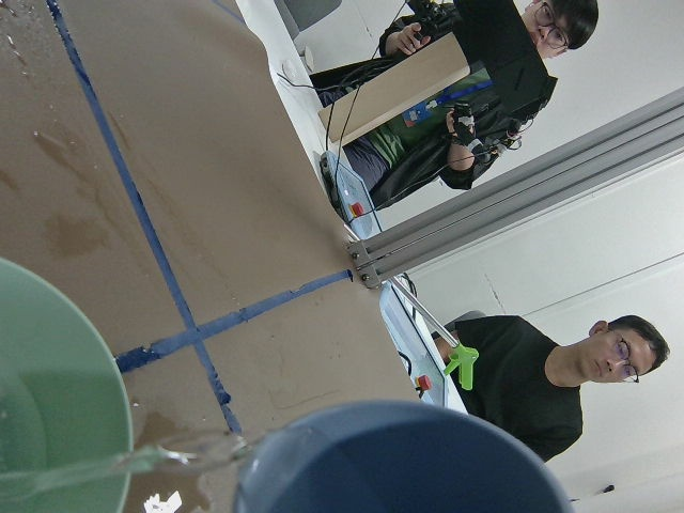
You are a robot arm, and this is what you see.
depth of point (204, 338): 32.5cm.
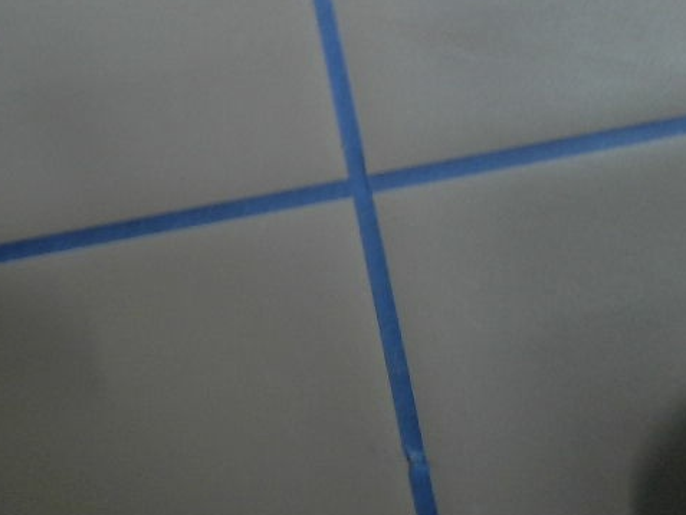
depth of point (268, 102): 33.5cm.
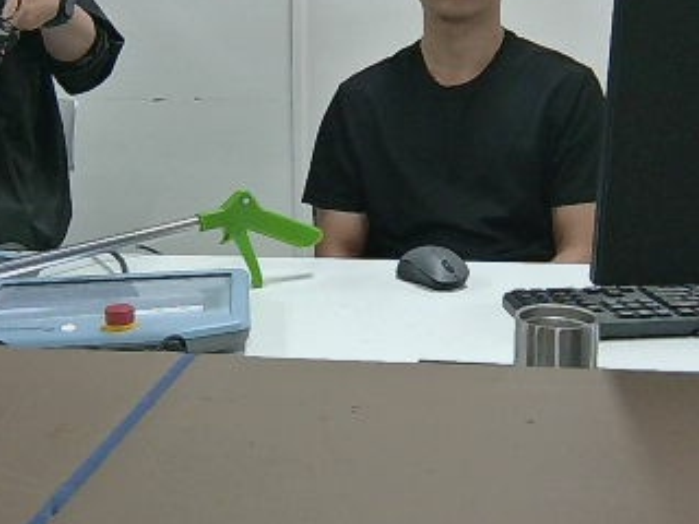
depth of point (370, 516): 46.8cm.
